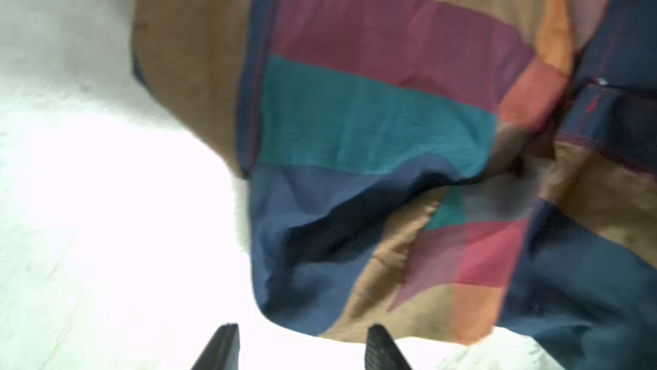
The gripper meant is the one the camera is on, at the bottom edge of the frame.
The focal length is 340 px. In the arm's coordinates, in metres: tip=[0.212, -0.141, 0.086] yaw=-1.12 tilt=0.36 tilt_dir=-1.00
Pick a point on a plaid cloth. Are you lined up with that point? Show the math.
Plaid cloth: at (485, 54)
Spot straight below the gripper: (239, 196)
Error right in the image ~ 0.106 m
Error up in the image ~ 0.060 m
Image right, in the arm's axes = (cos(yaw), sin(yaw)) = (cos(-1.12), sin(-1.12)) = (0.436, -0.900)
Image up, in the arm's axes = (-sin(yaw), cos(yaw)) = (0.900, 0.436)
Move = error right * image right + error up * image up = 0.106 * (0.436, -0.900) + 0.060 * (0.900, 0.436) = (0.100, -0.069) m
New position = tip + move = (0.212, -0.141) + (0.100, -0.069) = (0.312, -0.210) m
Distance to move = sqrt(0.100**2 + (-0.069)**2) = 0.121 m
Lined up (within 0.02 m)? 0.121 >= 0.02, so no
